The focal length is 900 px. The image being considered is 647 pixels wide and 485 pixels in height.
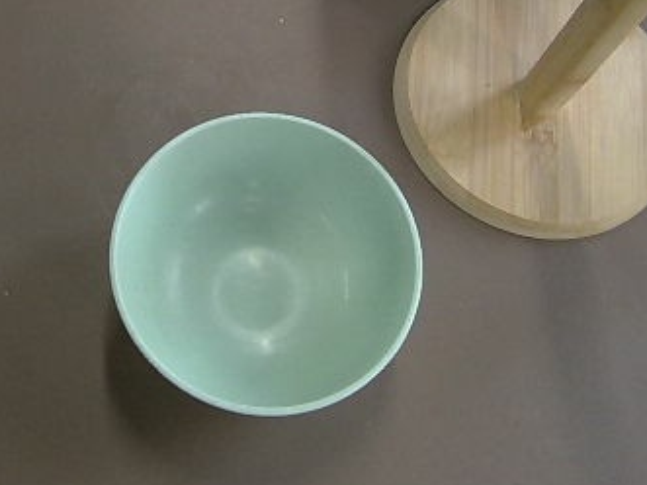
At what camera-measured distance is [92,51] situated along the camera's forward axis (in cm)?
46.8

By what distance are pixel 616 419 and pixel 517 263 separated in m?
0.08

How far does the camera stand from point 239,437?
1.384 feet

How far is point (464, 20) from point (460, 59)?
0.03m

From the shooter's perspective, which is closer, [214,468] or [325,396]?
[325,396]

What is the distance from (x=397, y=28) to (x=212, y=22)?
0.10 meters

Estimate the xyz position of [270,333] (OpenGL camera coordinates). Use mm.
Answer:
(-25, -42, -426)

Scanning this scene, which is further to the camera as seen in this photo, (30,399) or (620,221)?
(620,221)

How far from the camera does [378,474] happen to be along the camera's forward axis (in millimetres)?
427

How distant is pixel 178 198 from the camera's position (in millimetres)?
412

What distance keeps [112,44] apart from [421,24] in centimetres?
16.8

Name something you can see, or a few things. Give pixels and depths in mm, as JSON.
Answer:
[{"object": "green bowl", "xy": [264, 270], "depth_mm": 434}]

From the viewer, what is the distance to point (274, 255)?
1.430 feet

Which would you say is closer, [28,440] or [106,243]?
[28,440]

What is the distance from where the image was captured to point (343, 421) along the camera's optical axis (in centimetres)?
43.1

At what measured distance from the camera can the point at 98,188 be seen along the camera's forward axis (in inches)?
17.56

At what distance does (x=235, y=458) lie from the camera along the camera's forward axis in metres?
0.42

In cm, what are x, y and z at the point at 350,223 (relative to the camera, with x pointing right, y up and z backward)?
(1.2, 0.9, -42.4)
